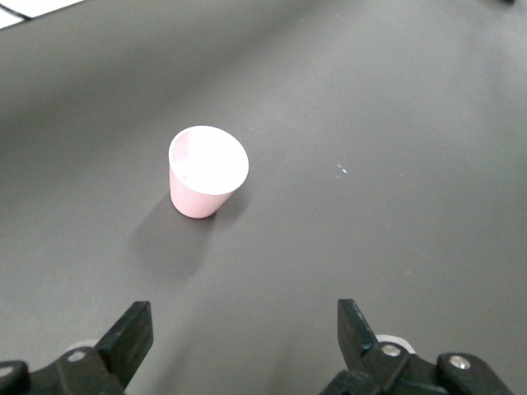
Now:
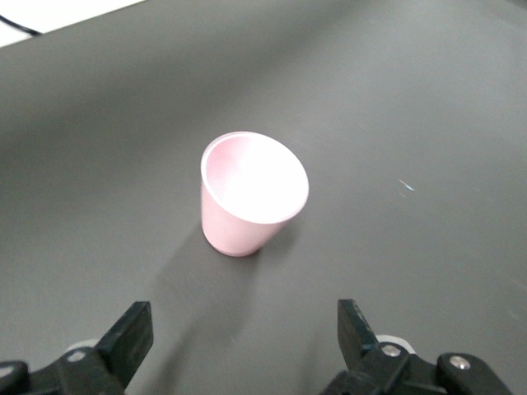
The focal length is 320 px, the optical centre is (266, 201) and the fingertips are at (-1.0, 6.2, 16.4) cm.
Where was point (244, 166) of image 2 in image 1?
[203, 151]
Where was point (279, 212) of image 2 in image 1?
[227, 186]
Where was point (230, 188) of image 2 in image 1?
[190, 168]
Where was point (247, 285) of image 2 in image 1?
[203, 239]
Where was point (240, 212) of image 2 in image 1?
[197, 187]
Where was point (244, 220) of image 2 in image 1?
[200, 192]
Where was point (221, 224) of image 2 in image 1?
[184, 195]
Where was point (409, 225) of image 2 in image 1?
[339, 201]
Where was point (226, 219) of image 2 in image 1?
[186, 192]
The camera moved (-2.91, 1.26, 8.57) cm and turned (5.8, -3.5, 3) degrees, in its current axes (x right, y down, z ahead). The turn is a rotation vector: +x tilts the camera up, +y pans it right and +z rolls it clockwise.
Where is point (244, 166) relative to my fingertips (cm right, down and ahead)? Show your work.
Match in image 1: (203, 151)
Lens distortion: small
Corrected for the turn = (203, 151) rotated by (-5.8, 3.5, -3) degrees = (222, 187)
Shift in x = 222 - 244 = -22 px
Pixels from centre = 222 - 266 = -44 px
Depth = (focal length * move right - pixels from centre * move ahead) / shift = (320 * (-2.91) - (-44) * 8.57) / (-22) = (-931.2 - (-377.08)) / (-22) = -554.12 / (-22) = 25.2 cm
Right of the camera = (x - centre x) * depth / focal length = (244 - 266) * 25.2 / 320 = -1.7 cm
Down from the camera = (y - centre y) * depth / focal length = (166 - 201) * 25.2 / 320 = -2.8 cm
Offset = (right, down, depth) - fingertips = (-1.7, -2.8, 25.2) - (-1.0, 6.2, 16.4) = (-0.7, -9.0, 8.8) cm
If I closed now, would that point be between the fingertips? no
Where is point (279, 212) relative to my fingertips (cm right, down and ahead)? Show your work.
Match in image 1: (227, 186)
Lens distortion: small
Corrected for the turn = (227, 186) rotated by (-5.8, 3.5, -3) degrees = (247, 220)
Shift in x = 247 - 279 = -32 px
Pixels from centre = 247 - 266 = -19 px
Depth = (focal length * move right - pixels from centre * move ahead) / shift = (320 * (-2.91) - (-19) * 8.57) / (-32) = (-931.2 - (-162.83)) / (-32) = -768.37 / (-32) = 24.0 cm
Right of the camera = (x - centre x) * depth / focal length = (279 - 266) * 24.0 / 320 = 1.0 cm
Down from the camera = (y - centre y) * depth / focal length = (212 - 201) * 24.0 / 320 = 0.8 cm
Offset = (right, down, depth) - fingertips = (1.0, 0.8, 24.0) - (-1.0, 6.2, 16.4) = (2.0, -5.4, 7.6) cm
If I closed now, would that point be between the fingertips? no
